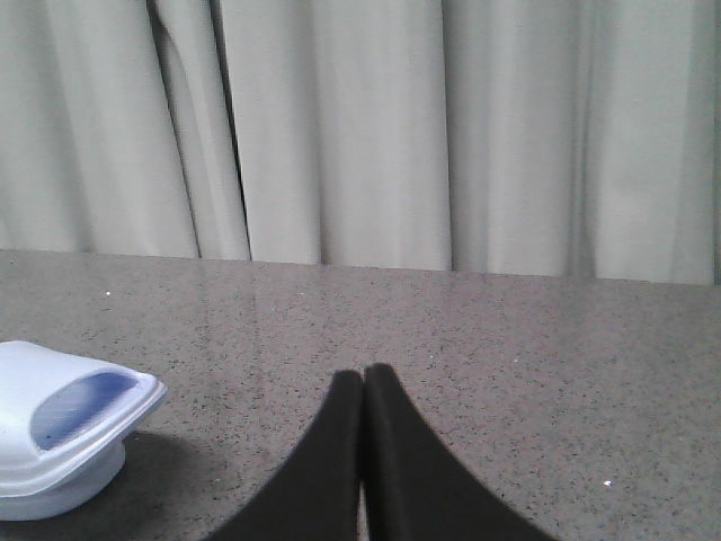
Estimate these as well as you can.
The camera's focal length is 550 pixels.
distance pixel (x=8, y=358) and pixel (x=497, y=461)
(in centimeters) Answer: 31.1
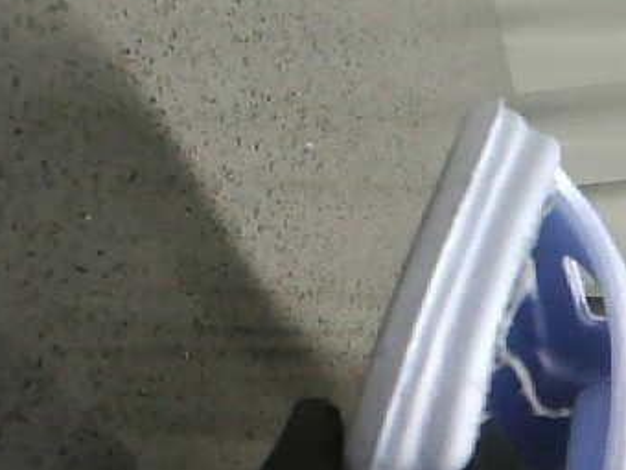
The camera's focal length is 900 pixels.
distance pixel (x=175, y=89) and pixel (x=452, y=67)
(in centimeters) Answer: 31.5
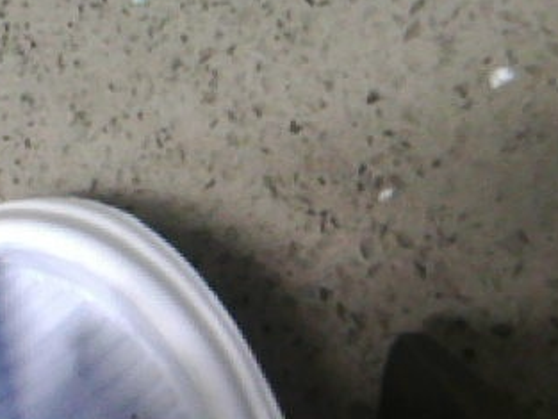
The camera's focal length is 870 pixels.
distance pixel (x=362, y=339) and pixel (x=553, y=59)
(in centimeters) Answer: 5.0
